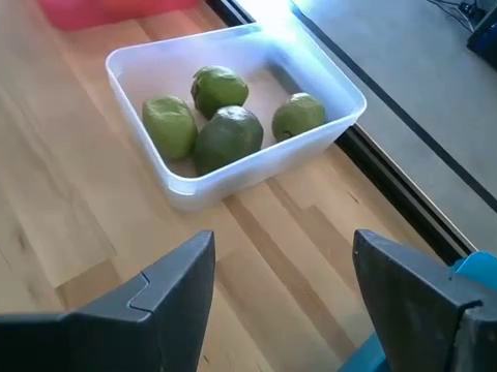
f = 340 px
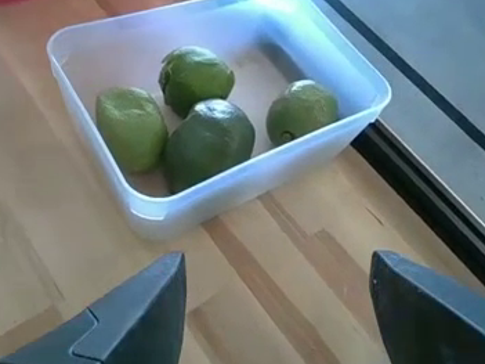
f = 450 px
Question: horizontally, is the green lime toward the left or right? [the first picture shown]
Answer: Left.

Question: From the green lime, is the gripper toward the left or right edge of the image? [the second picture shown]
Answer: Right.

